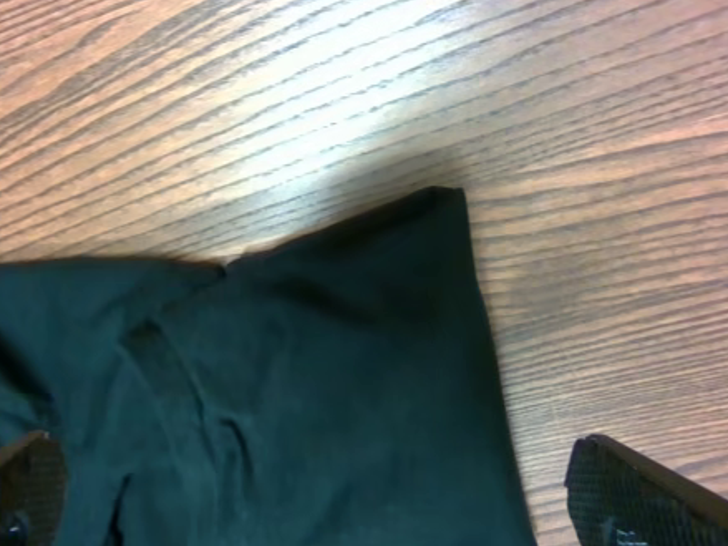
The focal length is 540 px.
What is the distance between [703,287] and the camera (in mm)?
262

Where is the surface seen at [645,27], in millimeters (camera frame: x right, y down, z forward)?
(117, -103, 233)

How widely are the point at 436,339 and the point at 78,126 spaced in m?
0.21

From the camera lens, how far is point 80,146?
259 millimetres

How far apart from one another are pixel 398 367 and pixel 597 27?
0.574 feet

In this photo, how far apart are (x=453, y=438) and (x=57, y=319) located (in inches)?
8.80

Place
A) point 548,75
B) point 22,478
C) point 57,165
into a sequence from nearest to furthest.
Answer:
point 22,478
point 548,75
point 57,165

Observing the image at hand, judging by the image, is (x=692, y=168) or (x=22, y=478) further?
(x=692, y=168)

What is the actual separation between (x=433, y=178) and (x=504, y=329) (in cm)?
8.3

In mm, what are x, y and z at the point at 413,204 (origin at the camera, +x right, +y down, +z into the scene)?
(23, -32, 257)

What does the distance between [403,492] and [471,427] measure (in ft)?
0.17

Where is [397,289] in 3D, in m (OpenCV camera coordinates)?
(0.015, 0.008, 0.261)

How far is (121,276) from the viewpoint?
0.27m

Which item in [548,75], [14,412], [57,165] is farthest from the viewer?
[14,412]

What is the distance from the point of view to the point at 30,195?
0.27m

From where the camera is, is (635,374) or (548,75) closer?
(548,75)

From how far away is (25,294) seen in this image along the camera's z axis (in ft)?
0.92

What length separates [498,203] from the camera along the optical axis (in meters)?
0.26

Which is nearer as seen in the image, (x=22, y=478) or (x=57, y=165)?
(x=22, y=478)

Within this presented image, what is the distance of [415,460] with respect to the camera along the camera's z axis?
28.2 cm

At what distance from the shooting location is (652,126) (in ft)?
0.80

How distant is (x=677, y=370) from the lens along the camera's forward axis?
10.75 inches

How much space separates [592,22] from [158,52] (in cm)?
19.4
